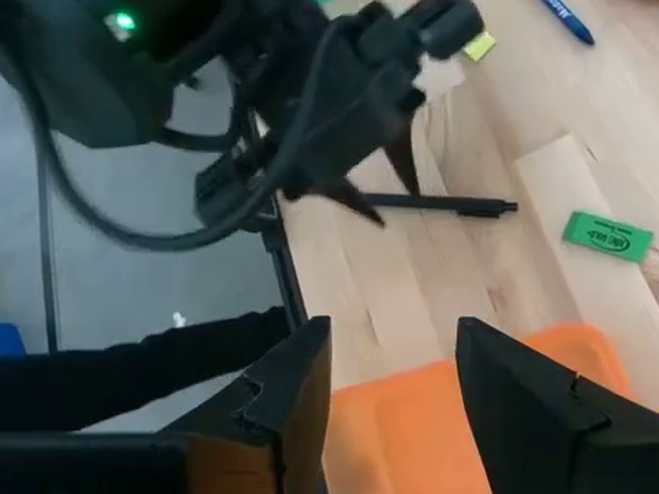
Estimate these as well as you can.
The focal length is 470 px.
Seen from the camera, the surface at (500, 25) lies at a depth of 346 mm.
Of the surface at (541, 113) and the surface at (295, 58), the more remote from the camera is the surface at (541, 113).
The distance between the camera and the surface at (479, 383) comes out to 89 mm.
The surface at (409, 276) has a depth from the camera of 348 mm.
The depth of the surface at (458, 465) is 302 mm.
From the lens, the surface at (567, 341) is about 284 mm away.
